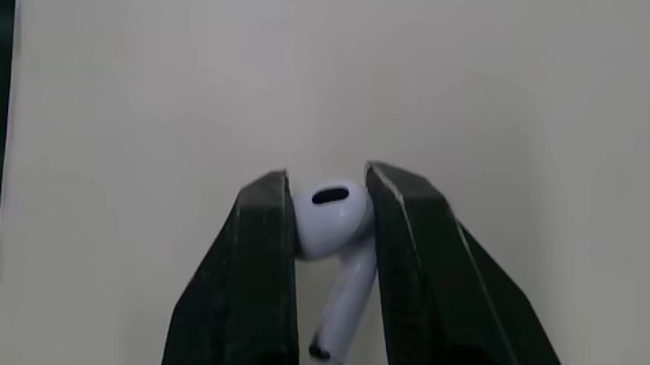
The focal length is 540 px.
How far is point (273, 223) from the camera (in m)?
0.075
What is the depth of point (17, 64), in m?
0.144
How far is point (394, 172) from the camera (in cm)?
9.0
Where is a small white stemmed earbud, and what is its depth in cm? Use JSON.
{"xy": [334, 213], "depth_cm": 8.8}
